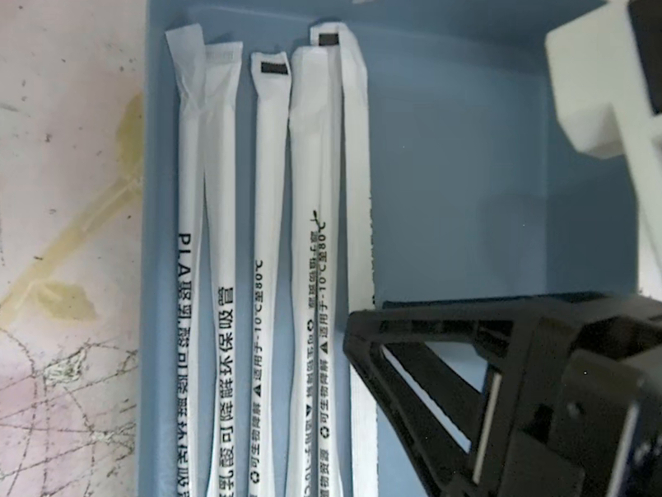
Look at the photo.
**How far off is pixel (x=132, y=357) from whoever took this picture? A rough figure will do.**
19 cm

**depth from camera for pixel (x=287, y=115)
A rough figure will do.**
20 cm

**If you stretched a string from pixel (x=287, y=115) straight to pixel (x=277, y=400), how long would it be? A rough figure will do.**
10 cm

